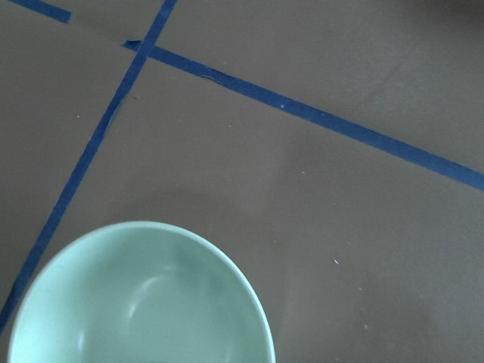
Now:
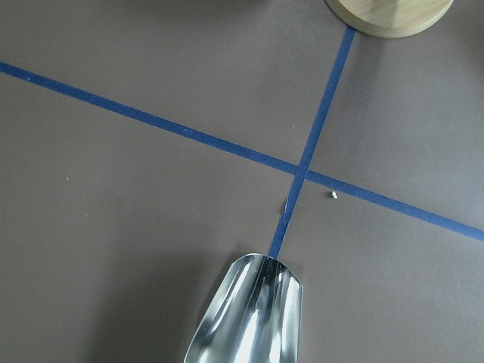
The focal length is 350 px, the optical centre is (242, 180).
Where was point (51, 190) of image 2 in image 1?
[310, 279]
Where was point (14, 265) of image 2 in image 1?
out of view
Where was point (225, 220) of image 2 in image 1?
out of view
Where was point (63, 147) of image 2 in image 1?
[332, 212]
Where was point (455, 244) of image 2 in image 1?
out of view
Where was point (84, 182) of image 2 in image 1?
[364, 273]
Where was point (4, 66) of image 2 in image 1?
[250, 87]
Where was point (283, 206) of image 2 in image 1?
out of view
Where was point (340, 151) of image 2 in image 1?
out of view
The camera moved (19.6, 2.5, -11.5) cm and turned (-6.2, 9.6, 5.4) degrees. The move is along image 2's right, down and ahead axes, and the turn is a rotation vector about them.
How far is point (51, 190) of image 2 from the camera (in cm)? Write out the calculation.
In image 1: (310, 279)
Lens distortion: small
Without the rotation = (310, 279) rotated by (6.2, -9.6, -5.4) degrees = (257, 234)
Disparity in x = 257 − 51 = 206 px
Pixels from centre = 257 − 242 = 15 px
Depth = (focal length × move right − pixels from centre × move ahead) / disparity = (350 × 19.6 − 15 × (-11.5)) / 206 = (6860 − (-172.5)) / 206 = 7032.5 / 206 = 34.1 cm
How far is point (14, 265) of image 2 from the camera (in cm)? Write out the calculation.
In image 1: out of view, so can't triangulate
Depth ≈ 33.6 cm
